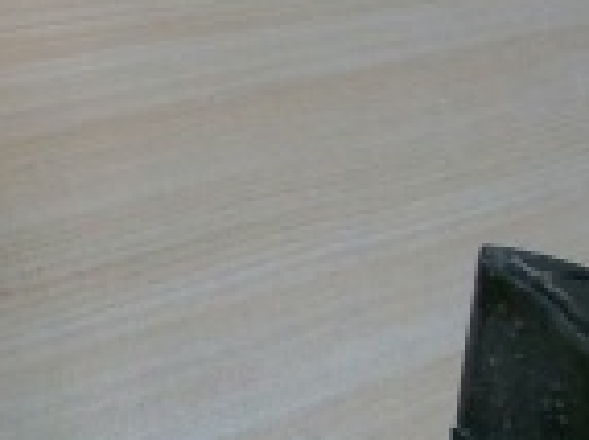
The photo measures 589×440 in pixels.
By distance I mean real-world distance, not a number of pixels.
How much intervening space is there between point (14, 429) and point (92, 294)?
33 millimetres

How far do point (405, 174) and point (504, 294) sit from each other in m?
0.128

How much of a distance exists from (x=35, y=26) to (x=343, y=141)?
8.1 centimetres

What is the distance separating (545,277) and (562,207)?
0.146m

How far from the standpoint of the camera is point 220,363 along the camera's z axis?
17.0cm

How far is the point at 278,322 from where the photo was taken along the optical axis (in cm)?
18.2

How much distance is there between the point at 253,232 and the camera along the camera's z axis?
0.195 meters

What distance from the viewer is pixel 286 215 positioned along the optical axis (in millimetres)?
202

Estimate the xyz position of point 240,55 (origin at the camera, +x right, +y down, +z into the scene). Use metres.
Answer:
(-0.014, -0.042, 0.234)

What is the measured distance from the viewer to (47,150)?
19.0 cm

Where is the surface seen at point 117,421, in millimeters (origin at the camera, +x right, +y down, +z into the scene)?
(-31, 36, 154)

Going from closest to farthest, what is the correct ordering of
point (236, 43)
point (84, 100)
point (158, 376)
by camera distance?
point (158, 376), point (84, 100), point (236, 43)

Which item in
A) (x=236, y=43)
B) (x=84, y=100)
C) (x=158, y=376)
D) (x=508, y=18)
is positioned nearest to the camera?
(x=158, y=376)

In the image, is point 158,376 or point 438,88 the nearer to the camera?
point 158,376

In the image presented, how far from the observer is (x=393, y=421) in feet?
0.577

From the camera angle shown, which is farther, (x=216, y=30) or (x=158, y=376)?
(x=216, y=30)

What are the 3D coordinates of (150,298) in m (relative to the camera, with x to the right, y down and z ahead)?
(-0.028, 0.015, 0.175)

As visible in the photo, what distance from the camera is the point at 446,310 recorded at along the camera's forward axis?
0.200 meters

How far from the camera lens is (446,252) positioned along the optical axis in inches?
8.31

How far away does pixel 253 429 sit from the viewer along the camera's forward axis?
0.164m

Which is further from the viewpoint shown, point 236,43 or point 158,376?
point 236,43

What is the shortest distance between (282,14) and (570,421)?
0.183m

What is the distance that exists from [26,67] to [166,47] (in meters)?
0.038
